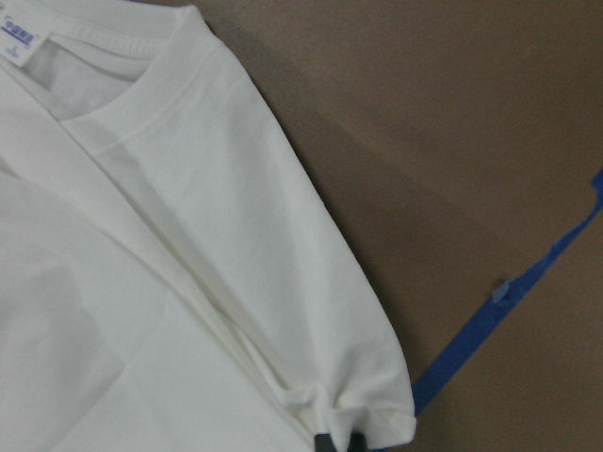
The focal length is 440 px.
What's the distance from my viewpoint to the spot at x=278, y=278? A rough figure will do. Tell me briefly. About 18 centimetres from the camera.
Now determine: the spot at x=511, y=235 or the spot at x=22, y=195, which is farther from the camera? Answer in a sentence. That would be the spot at x=22, y=195.
Guess how far the spot at x=401, y=49 is from the lens. A rough figure will do. Answer in a sentence. Its depth is about 19 centimetres.
Report the depth value at the spot at x=486, y=354. A rough figure will do. Tell me briefly. Looks like 19 centimetres.
How far into the scene is the spot at x=168, y=364, counting from the camera? A rough figure will do. Tell me briefly. 19 centimetres from the camera.
